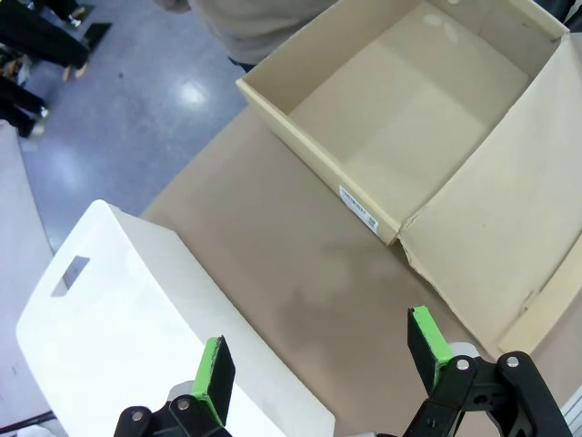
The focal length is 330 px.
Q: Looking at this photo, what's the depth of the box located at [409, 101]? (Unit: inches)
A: That's 15.1 in.
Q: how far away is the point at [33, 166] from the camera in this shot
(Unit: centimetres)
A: Approximately 198.8 cm.
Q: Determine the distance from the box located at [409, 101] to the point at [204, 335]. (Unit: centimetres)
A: roughly 35.8 cm
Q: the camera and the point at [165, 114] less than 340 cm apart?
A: Yes
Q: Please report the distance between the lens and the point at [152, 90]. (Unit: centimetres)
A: Around 173.4 cm.
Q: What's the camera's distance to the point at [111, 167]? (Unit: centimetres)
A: The depth is 172.7 cm.
